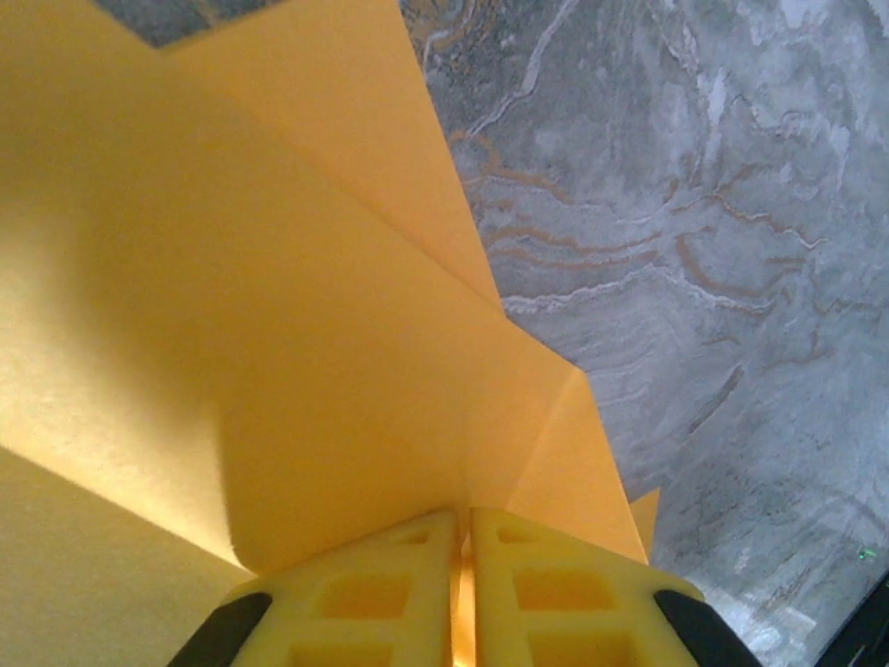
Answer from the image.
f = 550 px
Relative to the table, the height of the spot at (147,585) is 0.0 centimetres.
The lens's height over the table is 6.3 centimetres.
